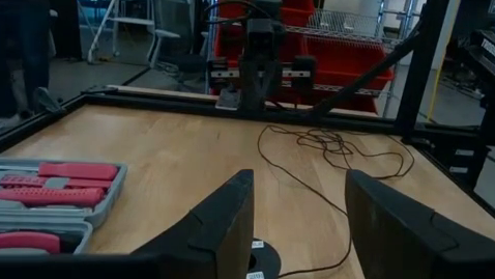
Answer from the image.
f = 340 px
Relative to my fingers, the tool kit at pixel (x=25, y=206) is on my left.
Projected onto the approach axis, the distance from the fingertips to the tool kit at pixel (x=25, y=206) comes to 21cm.
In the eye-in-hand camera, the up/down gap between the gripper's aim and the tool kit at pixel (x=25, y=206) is 15cm down.
